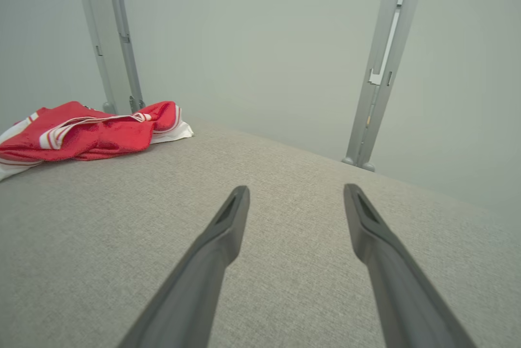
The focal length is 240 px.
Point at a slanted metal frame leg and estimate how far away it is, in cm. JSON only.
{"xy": [375, 92], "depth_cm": 64.3}
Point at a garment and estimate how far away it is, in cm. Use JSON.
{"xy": [66, 132], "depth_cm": 35.3}
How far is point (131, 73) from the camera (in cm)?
103.8
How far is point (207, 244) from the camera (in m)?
0.077
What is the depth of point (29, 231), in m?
0.250
